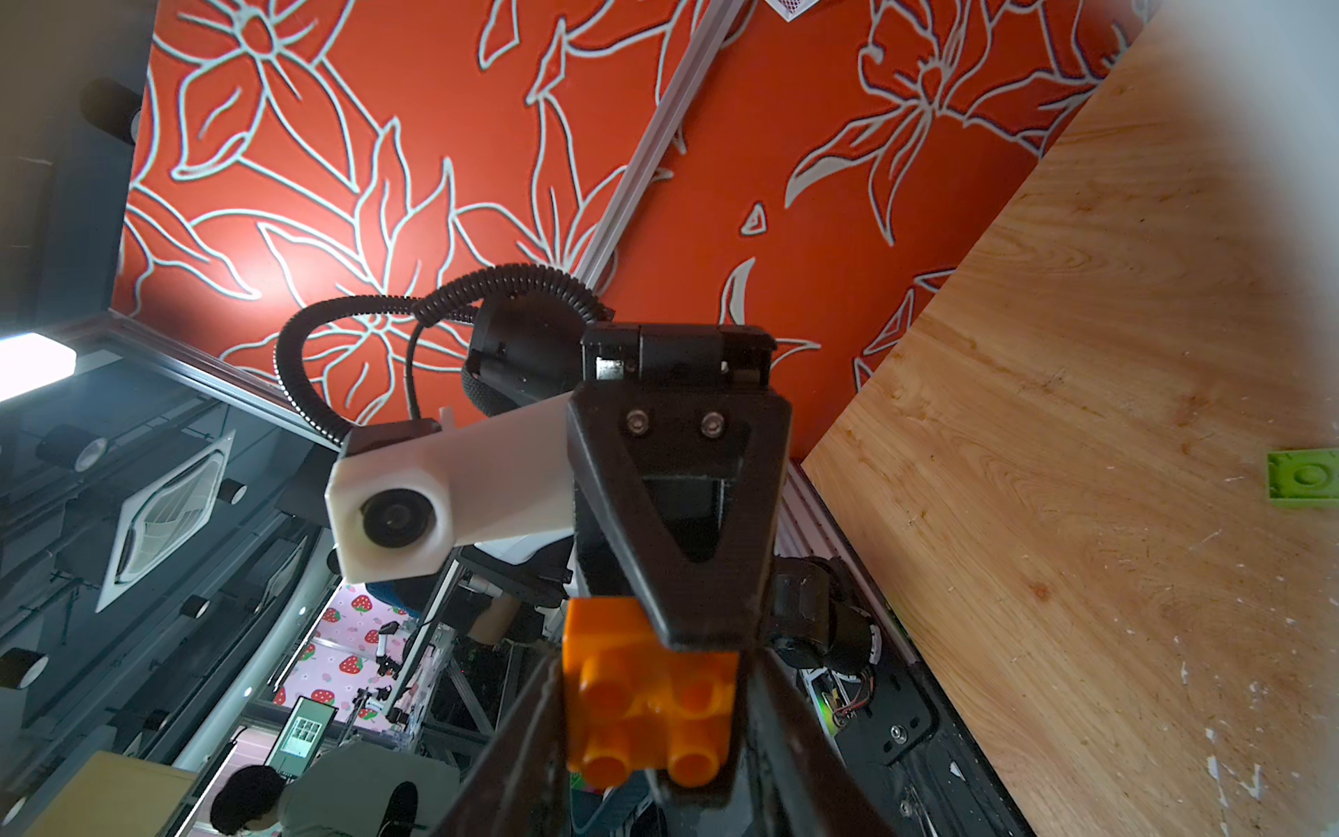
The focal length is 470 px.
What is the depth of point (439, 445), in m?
0.15
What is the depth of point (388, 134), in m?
0.56
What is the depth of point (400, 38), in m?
0.52
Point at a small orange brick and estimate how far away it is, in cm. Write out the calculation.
Pixel: (648, 699)
Edges: (565, 692), (734, 692)
Span in the image = 734 - 565 = 169 px
Real span ≈ 3.1 cm
Distance = focal length × real span / span in the image = 470 × 3.1 / 169 = 8.6 cm
